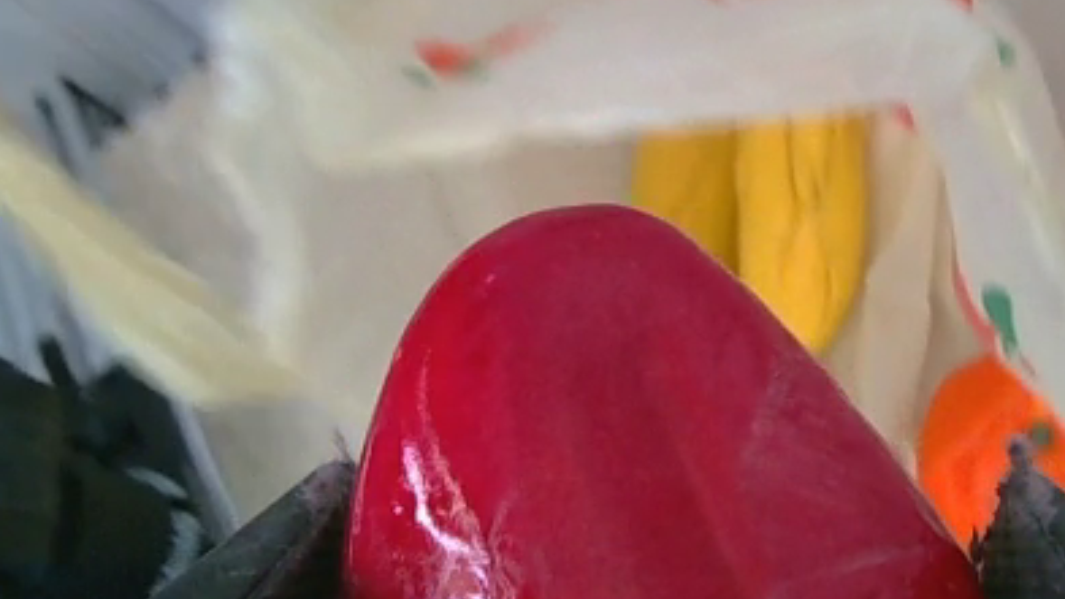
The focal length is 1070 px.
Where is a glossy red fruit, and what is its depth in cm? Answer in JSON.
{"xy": [654, 586], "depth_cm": 7.4}
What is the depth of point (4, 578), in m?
0.362
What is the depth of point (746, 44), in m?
0.195
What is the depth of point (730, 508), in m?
0.078
